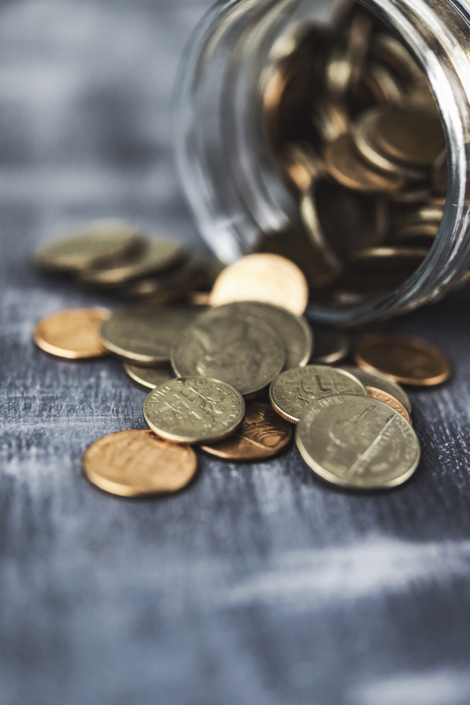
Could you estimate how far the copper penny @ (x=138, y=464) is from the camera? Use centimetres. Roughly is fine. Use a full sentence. The camera sees the copper penny @ (x=138, y=464) at a depth of 16 centimetres.
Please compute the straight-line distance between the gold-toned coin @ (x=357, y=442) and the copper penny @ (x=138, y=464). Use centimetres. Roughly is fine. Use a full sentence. The vector from the gold-toned coin @ (x=357, y=442) to the copper penny @ (x=138, y=464) has a length of 4 centimetres.
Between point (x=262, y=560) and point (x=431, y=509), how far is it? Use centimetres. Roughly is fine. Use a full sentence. The actual distance between point (x=431, y=509) and point (x=262, y=560) is close to 3 centimetres.
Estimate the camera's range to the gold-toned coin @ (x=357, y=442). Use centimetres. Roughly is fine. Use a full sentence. Looking through the camera, the gold-toned coin @ (x=357, y=442) is about 16 centimetres away.
